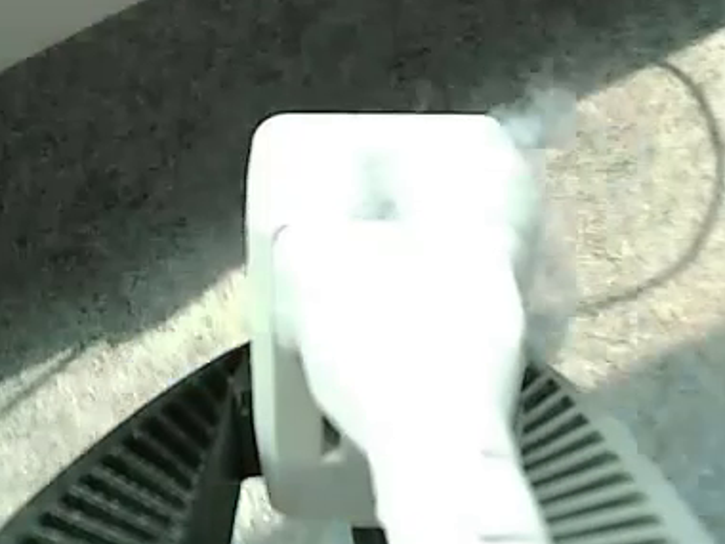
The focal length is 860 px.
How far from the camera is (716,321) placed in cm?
24.6

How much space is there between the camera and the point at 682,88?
0.27 meters

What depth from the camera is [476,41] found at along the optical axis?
28.3 centimetres

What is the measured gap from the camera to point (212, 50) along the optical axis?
0.979 ft

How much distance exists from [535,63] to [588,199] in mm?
49

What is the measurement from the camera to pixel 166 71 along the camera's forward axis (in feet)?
0.98

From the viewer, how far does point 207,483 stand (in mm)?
102

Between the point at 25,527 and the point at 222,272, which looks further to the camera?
the point at 222,272

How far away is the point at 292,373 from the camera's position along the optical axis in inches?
4.70

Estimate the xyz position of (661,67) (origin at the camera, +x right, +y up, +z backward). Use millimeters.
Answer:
(93, 64, -271)

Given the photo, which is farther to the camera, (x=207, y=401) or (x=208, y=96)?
(x=208, y=96)

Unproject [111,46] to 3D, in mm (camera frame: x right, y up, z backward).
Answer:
(-90, 81, -305)

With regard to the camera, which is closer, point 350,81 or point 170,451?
point 170,451

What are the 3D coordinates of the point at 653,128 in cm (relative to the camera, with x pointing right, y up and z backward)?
(8.9, 4.4, -26.6)

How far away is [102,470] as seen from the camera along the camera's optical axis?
10.0cm

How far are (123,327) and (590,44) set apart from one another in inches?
6.87

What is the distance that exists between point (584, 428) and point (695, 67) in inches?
7.65

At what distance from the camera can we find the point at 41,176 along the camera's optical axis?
295mm

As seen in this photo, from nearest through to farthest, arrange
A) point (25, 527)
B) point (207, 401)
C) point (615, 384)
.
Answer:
point (25, 527) → point (207, 401) → point (615, 384)

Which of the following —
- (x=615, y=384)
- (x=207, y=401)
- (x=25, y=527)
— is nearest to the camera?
(x=25, y=527)

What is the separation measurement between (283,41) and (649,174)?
0.422 ft

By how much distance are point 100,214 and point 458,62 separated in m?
0.13

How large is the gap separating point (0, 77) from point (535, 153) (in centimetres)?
19.2
